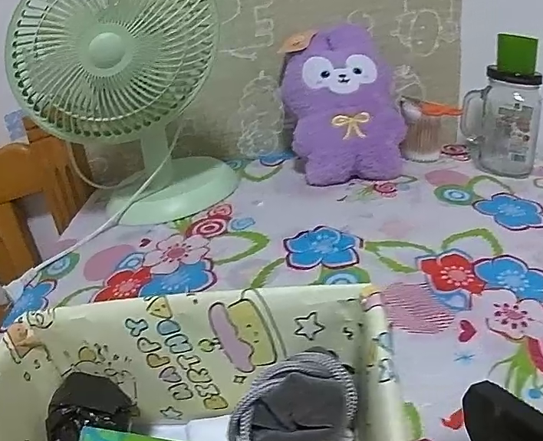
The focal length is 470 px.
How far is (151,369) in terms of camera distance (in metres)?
0.229

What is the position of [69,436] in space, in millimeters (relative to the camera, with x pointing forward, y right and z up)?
(202, -105, -99)

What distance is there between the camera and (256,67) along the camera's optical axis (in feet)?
2.117

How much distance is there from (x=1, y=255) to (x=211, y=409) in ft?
2.140

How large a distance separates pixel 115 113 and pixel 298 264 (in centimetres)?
23.7

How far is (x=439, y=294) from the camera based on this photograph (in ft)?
1.148

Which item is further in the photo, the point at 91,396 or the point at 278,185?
the point at 278,185

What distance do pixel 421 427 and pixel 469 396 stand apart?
172 mm

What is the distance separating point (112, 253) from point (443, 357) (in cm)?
35.4

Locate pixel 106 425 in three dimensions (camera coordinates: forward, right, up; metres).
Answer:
(0.204, -0.083, -0.094)

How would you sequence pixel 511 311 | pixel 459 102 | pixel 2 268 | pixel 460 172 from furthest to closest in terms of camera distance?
pixel 2 268
pixel 459 102
pixel 460 172
pixel 511 311

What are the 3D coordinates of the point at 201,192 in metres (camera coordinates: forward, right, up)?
(0.557, -0.083, 0.035)

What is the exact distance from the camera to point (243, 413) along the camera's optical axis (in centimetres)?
16.7

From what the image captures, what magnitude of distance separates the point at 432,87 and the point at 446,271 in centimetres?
37.3

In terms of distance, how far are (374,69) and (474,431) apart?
54.0 centimetres

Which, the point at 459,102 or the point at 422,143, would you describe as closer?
the point at 422,143

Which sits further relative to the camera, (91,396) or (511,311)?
(511,311)

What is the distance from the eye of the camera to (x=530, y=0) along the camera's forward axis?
0.579m

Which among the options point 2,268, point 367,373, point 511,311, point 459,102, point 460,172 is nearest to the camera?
point 367,373

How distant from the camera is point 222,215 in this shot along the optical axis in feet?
1.744

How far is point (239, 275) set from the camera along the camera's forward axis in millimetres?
413

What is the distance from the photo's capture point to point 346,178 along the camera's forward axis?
56.3 cm

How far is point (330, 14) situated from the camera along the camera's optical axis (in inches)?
24.06
